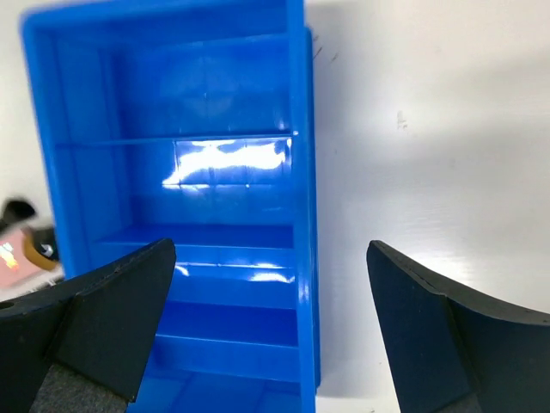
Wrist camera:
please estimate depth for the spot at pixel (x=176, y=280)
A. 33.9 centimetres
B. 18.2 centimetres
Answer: A
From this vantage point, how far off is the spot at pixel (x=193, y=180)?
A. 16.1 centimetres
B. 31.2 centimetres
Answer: B
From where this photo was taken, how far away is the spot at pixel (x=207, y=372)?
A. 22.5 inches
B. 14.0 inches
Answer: B
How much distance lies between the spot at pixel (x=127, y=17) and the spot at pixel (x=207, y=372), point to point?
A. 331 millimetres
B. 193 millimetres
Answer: A
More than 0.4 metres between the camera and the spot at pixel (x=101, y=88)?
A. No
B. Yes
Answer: A
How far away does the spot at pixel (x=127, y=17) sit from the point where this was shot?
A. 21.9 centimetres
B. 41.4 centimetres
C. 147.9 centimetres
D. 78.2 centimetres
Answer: A
